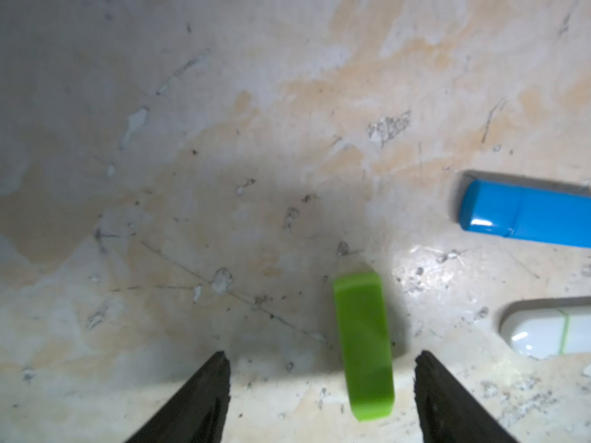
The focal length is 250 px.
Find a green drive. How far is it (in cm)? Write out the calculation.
Pixel: (364, 344)
Edge pixels: (341, 349), (390, 342)
Apparent size = √((390 − 341)² + (349 − 342)²) = 49 px
Actual size ≈ 1.7 cm
Distance = focal length × actual size / apparent size = 250 × 1.7 / 49 = 8.7 cm
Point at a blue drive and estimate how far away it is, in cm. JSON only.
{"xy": [539, 216], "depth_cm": 8.3}
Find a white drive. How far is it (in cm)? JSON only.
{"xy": [576, 332], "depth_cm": 9.5}
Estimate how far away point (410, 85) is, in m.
0.079
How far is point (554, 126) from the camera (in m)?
0.084
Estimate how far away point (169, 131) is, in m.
0.079
